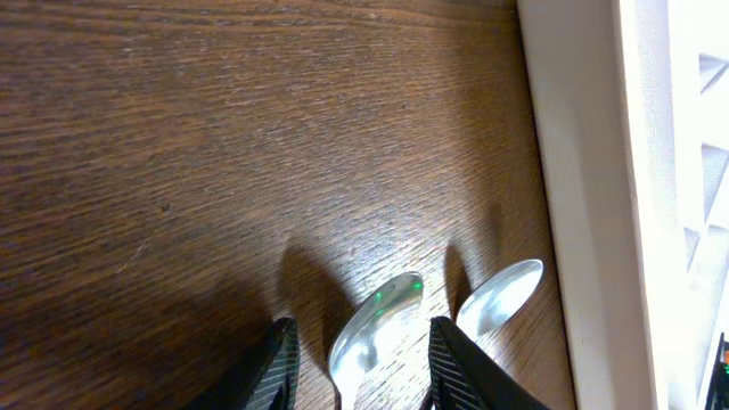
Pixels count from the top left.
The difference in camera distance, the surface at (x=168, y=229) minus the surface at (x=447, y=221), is -66 millimetres.
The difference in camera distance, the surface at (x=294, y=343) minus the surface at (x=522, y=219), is -95 millimetres.
